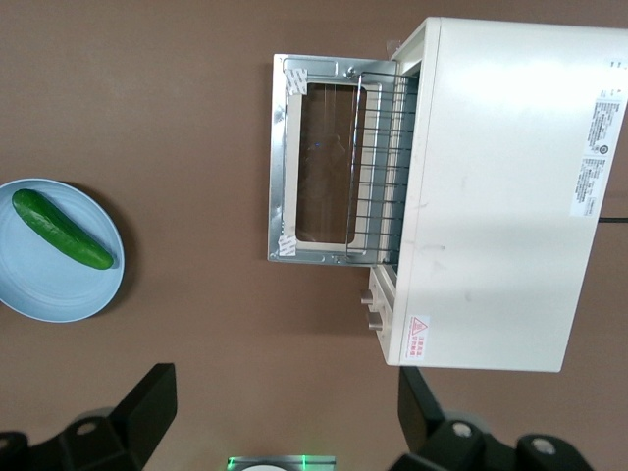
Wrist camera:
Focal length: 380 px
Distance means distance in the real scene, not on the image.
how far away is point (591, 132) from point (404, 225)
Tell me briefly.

~19.8 centimetres

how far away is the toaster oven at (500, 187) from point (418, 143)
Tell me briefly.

~9.5 centimetres

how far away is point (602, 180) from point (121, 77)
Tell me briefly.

~60.9 centimetres

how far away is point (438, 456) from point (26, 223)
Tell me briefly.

~64.2 centimetres

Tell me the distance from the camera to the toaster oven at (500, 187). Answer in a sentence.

It's 37.4 centimetres away.

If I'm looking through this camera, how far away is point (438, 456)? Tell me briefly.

8.3 centimetres or so.

